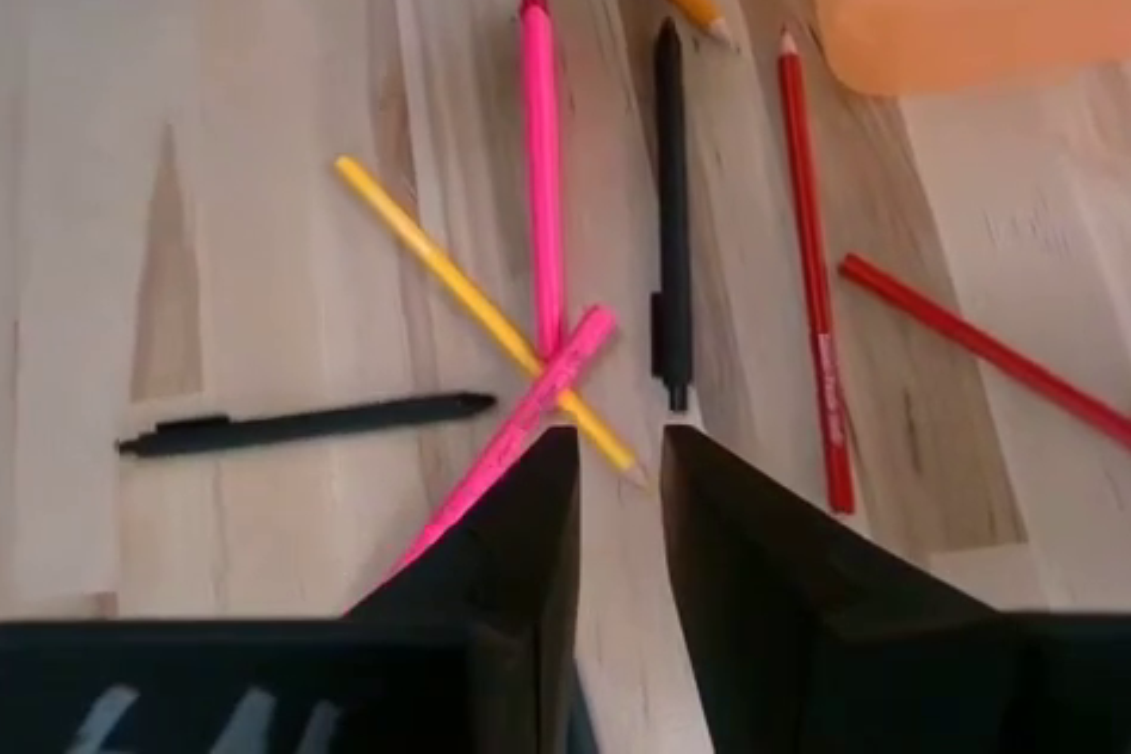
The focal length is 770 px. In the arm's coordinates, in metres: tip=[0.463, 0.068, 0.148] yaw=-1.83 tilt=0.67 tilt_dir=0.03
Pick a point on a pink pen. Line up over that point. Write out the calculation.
Pink pen: at (542, 118)
Going straight down, the gripper lands at: (688, 505)
Gap right in the image ≈ -0.045 m
Gap up in the image ≈ 0.138 m
Image right, in the arm's axes = (cos(yaw), sin(yaw)) = (cos(-1.83), sin(-1.83)) = (-0.256, -0.967)
Image up, in the arm's axes = (-sin(yaw), cos(yaw)) = (0.967, -0.256)
Move = gap right × image right + gap up × image up = -0.045 × (-0.256, -0.967) + 0.138 × (0.967, -0.256) = (0.145, 0.008) m
Goal = tip + move = (0.463, 0.068) + (0.145, 0.008) = (0.608, 0.076) m
Length of the move = √(0.145² + 0.008²) = 0.145 m
Lined up before moving (within 0.02 m)? 0.145 ≥ 0.02, so no
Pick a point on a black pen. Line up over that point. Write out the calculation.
Black pen: at (213, 433)
Going straight down, the gripper lands at: (688, 505)
Gap right in the image ≈ -0.172 m
Gap up in the image ≈ 0.027 m
Image right, in the arm's axes = (cos(yaw), sin(yaw)) = (cos(-1.83), sin(-1.83)) = (-0.256, -0.967)
Image up, in the arm's axes = (-sin(yaw), cos(yaw)) = (0.967, -0.256)
Move = gap right × image right + gap up × image up = -0.172 × (-0.256, -0.967) + 0.027 × (0.967, -0.256) = (0.070, 0.159) m
Goal = tip + move = (0.463, 0.068) + (0.070, 0.159) = (0.533, 0.227) m
Length of the move = √(0.070² + 0.159²) = 0.174 m
Lined up before moving (within 0.02 m)? 0.174 ≥ 0.02, so no
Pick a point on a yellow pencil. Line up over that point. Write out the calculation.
Yellow pencil: at (351, 170)
Going straight down, the gripper lands at: (688, 505)
Gap right in the image ≈ -0.123 m
Gap up in the image ≈ 0.127 m
Image right, in the arm's axes = (cos(yaw), sin(yaw)) = (cos(-1.83), sin(-1.83)) = (-0.256, -0.967)
Image up, in the arm's axes = (-sin(yaw), cos(yaw)) = (0.967, -0.256)
Move = gap right × image right + gap up × image up = -0.123 × (-0.256, -0.967) + 0.127 × (0.967, -0.256) = (0.154, 0.086) m
Goal = tip + move = (0.463, 0.068) + (0.154, 0.086) = (0.617, 0.154) m
Length of the move = √(0.154² + 0.086²) = 0.176 m
Lined up before moving (within 0.02 m)? 0.176 ≥ 0.02, so no
